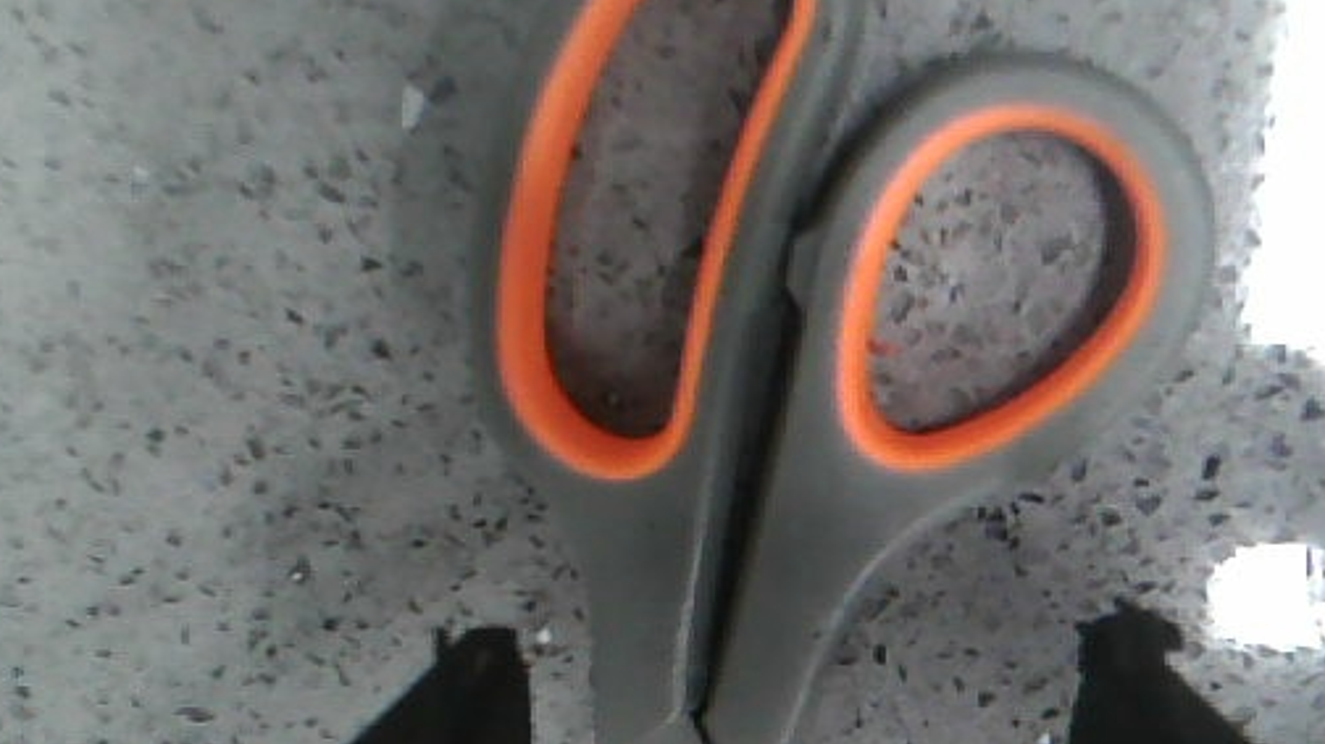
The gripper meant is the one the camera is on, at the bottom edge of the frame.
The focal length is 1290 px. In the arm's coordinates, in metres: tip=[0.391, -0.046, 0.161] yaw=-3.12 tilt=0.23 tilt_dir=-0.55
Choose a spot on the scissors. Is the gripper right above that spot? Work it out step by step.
Scissors: at (729, 532)
Where the gripper would land: (853, 573)
Gap right in the picture ≈ -0.015 m
Gap up in the picture ≈ 0.003 m
Picture right, in the arm's axes = (cos(yaw), sin(yaw)) = (cos(-3.12), sin(-3.12)) = (-1.000, -0.022)
Picture up, in the arm's axes = (-sin(yaw), cos(yaw)) = (0.022, -1.000)
Move = gap right · picture right + gap up · picture up = -0.015 · (-1.000, -0.022) + 0.003 · (0.022, -1.000) = (0.015, -0.003) m
New position = tip + move = (0.391, -0.046) + (0.015, -0.003) = (0.406, -0.049) m
Distance to move = √(0.015² + (-0.003)²) = 0.015 m
Lined up (within 0.02 m)? 0.015 < 0.02, so yes
